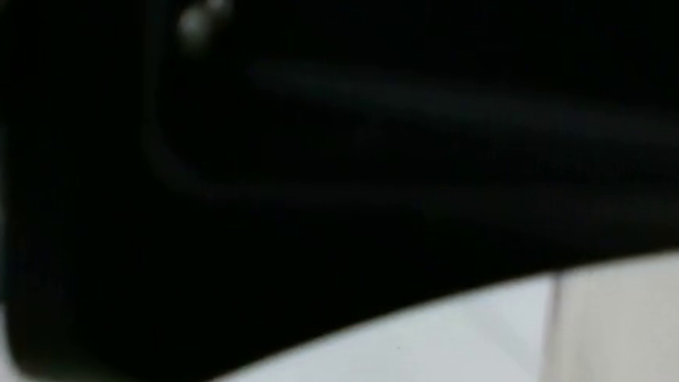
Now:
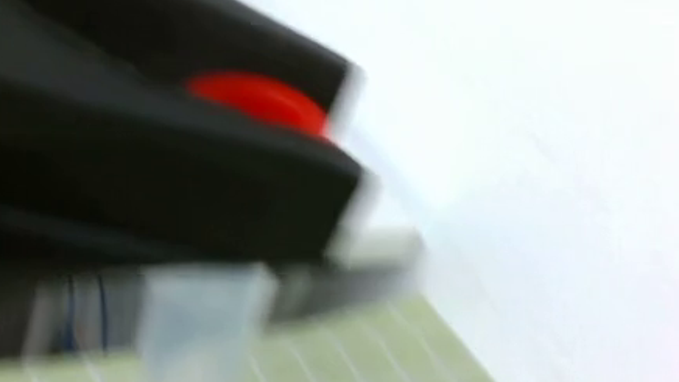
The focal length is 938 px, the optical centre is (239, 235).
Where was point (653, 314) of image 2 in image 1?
out of view
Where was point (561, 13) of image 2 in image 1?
out of view
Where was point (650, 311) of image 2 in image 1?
out of view
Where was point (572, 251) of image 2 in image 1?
out of view
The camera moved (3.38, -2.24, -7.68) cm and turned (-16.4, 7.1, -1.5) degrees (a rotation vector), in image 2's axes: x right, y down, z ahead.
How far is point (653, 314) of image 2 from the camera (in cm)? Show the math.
In image 1: out of view, so can't triangulate
Depth by eye ≈ 65.9 cm
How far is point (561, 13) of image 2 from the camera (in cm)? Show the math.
In image 1: out of view, so can't triangulate
Depth by eye ≈ 70.6 cm
